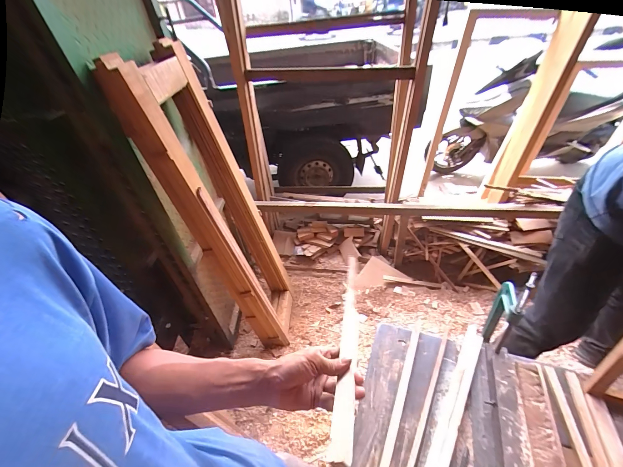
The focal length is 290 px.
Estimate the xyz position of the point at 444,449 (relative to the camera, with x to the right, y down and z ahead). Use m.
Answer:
(0.244, 0.397, 0.527)

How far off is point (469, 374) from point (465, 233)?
1260 millimetres

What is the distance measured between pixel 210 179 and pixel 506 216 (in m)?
1.638

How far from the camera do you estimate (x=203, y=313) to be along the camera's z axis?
135.9 cm

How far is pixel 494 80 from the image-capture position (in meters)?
2.249

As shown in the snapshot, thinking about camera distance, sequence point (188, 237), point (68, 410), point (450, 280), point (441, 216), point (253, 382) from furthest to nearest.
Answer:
1. point (450, 280)
2. point (441, 216)
3. point (188, 237)
4. point (253, 382)
5. point (68, 410)

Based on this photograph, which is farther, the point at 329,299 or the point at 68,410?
the point at 329,299

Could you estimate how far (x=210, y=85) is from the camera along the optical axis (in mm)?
1768

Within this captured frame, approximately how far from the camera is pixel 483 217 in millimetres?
1661

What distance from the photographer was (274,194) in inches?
84.65

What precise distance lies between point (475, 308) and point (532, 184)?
2.790 feet

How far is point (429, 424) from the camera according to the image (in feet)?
1.848

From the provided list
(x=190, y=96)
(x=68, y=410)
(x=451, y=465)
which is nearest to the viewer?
(x=68, y=410)

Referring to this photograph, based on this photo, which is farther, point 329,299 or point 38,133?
point 329,299

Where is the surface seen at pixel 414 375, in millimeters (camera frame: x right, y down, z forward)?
(229, 317, 641)

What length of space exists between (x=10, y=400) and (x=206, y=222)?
93.6 centimetres

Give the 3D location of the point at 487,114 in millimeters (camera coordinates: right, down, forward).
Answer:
(1384, -940, 2268)

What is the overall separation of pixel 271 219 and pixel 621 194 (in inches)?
70.36

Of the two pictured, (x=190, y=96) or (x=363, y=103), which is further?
(x=363, y=103)

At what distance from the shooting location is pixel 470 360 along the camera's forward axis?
653 mm

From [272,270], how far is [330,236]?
0.502m

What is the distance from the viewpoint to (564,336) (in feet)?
2.934

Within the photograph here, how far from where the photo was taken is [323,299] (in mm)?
1842
